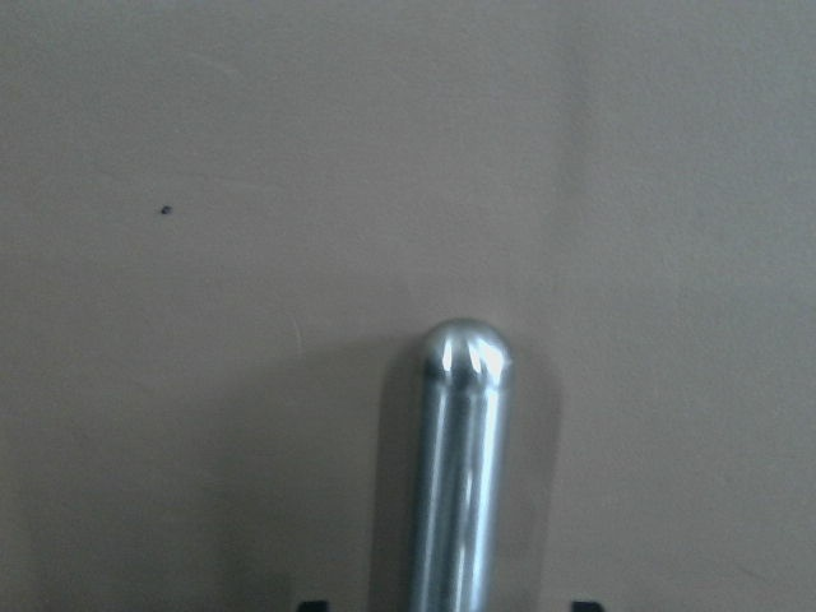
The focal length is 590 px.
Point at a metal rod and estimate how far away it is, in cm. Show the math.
Pixel: (466, 372)
Edge pixels: (419, 464), (498, 468)
Apparent span = sqrt((498 - 419)^2 + (468 - 464)^2) = 79 px
Real span ≈ 2.2 cm
Depth = focal length * real span / apparent span = 590 * 2.2 / 79 = 16.4 cm
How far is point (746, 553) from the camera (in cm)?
15.8
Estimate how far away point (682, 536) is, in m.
0.160
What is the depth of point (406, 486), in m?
0.170
